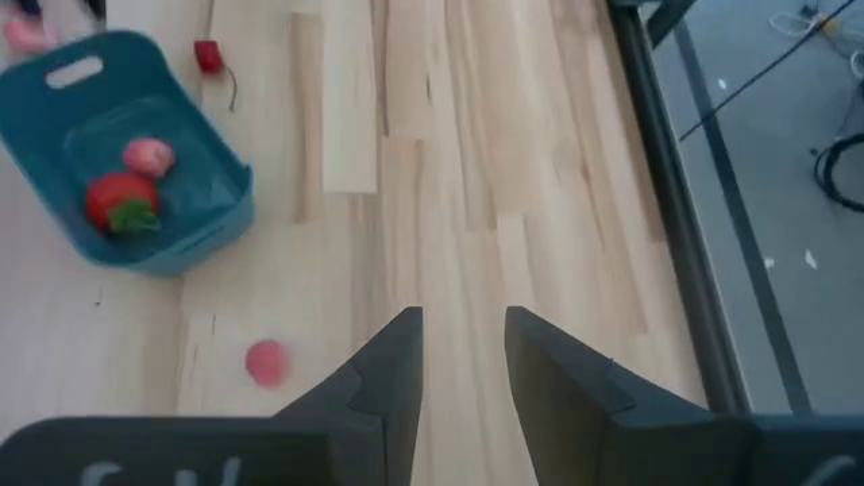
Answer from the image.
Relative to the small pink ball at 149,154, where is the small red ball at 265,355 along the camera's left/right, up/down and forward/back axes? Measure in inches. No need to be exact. 4 to the right; 5 down; 1 back
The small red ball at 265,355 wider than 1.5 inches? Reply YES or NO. NO
